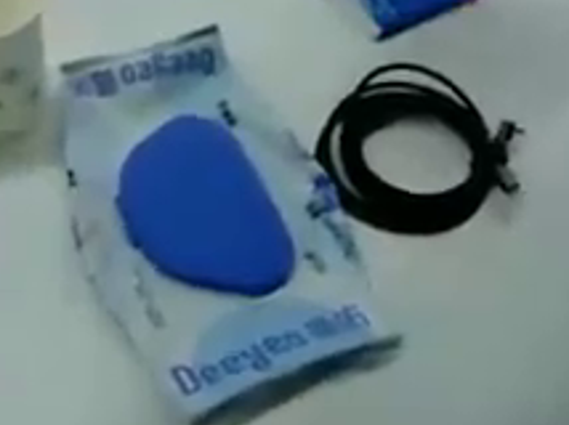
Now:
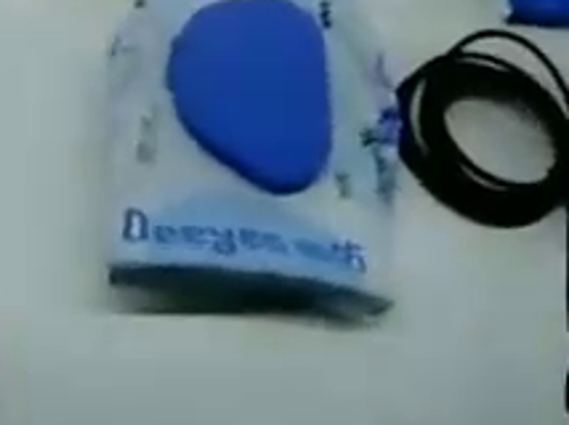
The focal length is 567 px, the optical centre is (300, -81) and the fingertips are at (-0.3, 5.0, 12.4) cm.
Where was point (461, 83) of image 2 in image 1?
[366, 122]
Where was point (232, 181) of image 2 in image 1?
[230, 302]
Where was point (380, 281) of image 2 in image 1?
[383, 324]
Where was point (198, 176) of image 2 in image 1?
[203, 312]
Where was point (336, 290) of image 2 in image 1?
[356, 350]
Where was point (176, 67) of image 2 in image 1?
[133, 225]
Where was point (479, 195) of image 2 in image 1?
[423, 212]
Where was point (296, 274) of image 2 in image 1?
[323, 355]
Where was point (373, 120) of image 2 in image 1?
[309, 192]
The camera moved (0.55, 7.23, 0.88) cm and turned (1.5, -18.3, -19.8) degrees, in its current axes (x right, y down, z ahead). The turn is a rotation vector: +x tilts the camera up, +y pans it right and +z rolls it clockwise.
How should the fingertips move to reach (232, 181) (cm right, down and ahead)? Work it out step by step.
Same point in image 1: (230, 302)
Lens distortion: too large to triangulate
Estimated depth ≈ 23.2 cm
Right of the camera ≈ -3.0 cm
Down from the camera ≈ 11.7 cm
Offset = (right, down, depth) - fingertips = (-3.0, 11.7, 23.2) - (-0.3, 5.0, 12.4) = (-2.7, 6.7, 10.8) cm
Between the fingers? no
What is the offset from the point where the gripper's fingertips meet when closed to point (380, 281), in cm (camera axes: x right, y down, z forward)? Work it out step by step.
Same point in image 1: (383, 324)
Lens distortion: too large to triangulate
Estimated depth ≈ 19.7 cm
Right of the camera ≈ 3.3 cm
Down from the camera ≈ 14.9 cm
Offset = (right, down, depth) - fingertips = (3.3, 14.9, 19.7) - (-0.3, 5.0, 12.4) = (3.6, 9.9, 7.3) cm
Between the fingers? no
